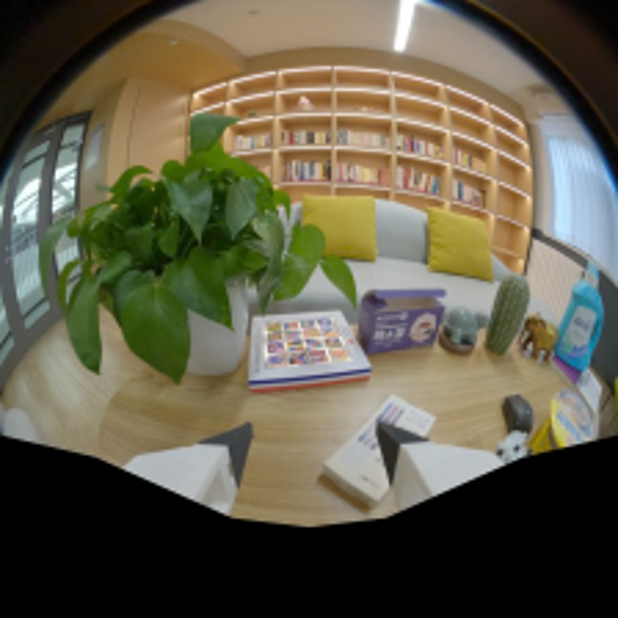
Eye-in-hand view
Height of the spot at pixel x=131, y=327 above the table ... 0.180 m
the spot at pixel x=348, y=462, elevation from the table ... 0.026 m
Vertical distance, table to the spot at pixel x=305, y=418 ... 0.000 m
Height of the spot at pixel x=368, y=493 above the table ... 0.025 m
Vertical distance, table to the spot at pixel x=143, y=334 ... 0.173 m
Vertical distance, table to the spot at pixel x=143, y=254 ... 0.224 m
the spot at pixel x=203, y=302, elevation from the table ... 0.177 m
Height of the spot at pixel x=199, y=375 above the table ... 0.000 m
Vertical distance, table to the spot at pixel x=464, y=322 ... 0.063 m
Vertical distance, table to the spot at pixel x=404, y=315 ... 0.082 m
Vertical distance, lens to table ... 0.272 m
